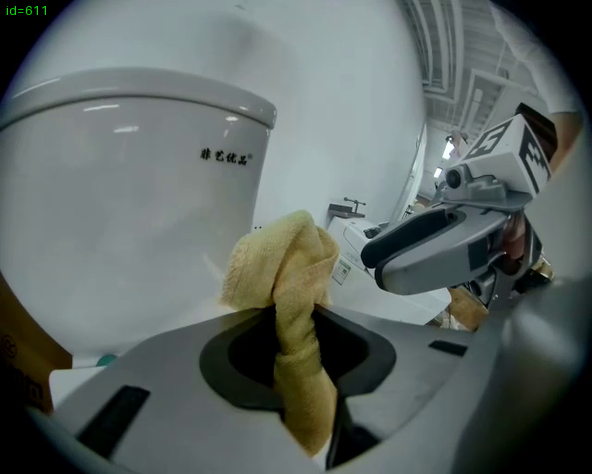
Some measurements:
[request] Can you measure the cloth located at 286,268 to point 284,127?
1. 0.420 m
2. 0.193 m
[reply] 1
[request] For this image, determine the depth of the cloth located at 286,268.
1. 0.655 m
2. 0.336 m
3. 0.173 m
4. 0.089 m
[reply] 4
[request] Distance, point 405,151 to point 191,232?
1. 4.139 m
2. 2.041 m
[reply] 2
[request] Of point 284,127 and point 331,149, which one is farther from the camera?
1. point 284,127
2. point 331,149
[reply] 2
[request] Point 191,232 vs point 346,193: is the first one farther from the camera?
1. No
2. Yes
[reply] 1
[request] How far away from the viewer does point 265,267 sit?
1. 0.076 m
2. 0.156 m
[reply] 1
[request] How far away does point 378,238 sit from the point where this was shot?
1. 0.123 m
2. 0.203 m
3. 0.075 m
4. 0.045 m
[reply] 1
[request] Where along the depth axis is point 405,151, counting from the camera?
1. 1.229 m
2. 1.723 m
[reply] 1
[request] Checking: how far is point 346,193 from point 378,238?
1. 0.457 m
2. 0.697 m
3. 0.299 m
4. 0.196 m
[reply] 2
